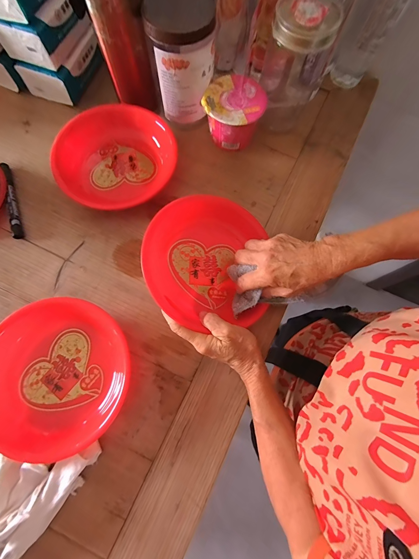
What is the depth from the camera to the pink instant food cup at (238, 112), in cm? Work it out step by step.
Edges: (233, 73), (233, 150)
True span across the line of sight ≈ 12.9 cm
Span in the image = 150 - 73 = 77 px
Focal length ≈ 260 px
Distance = focal length · true span / span in the image = 260 · 12.9 / 77 = 43.6 cm
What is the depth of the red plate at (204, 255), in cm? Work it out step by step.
Edges: (204, 194), (204, 333)
True span across the line of sight ≈ 19.5 cm
Span in the image = 333 - 194 = 139 px
Distance = focal length · true span / span in the image = 260 · 19.5 / 139 = 36.5 cm
